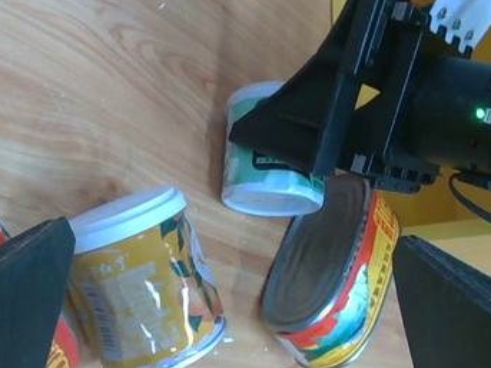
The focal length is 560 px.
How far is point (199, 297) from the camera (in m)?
0.258
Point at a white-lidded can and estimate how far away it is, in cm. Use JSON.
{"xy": [261, 185], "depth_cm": 33.6}
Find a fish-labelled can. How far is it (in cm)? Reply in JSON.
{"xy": [331, 275], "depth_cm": 35.7}
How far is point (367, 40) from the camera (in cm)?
27.2
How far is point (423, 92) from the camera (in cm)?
27.9
